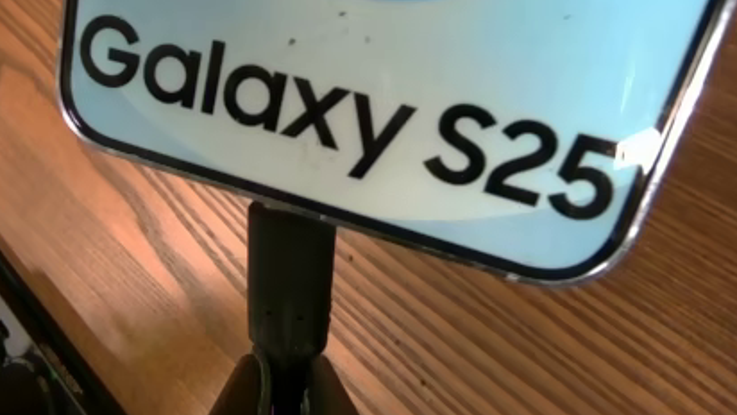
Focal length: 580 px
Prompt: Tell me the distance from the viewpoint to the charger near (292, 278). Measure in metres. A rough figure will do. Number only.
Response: 0.08

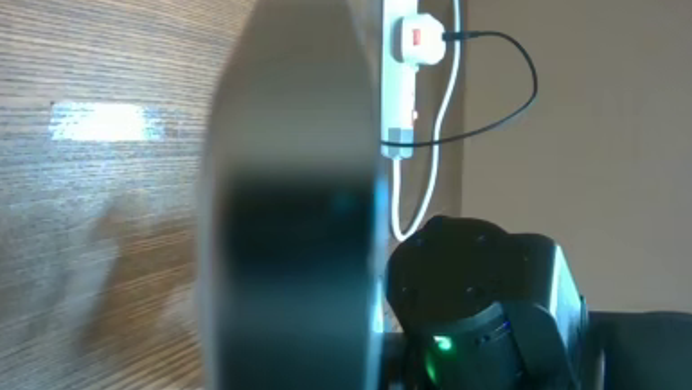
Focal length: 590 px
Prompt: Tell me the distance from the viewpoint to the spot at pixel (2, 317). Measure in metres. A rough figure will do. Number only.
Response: 0.23

